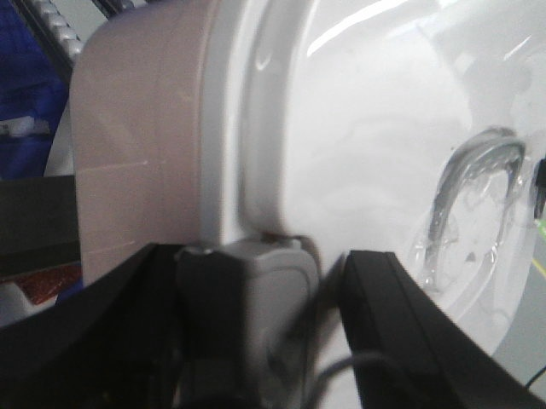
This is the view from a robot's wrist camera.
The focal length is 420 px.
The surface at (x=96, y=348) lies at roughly 7.1 cm from the camera.
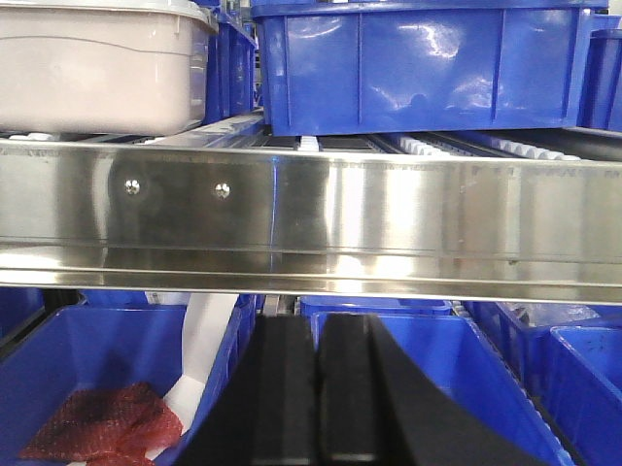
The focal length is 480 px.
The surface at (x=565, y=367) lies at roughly 82.2 cm from the camera.
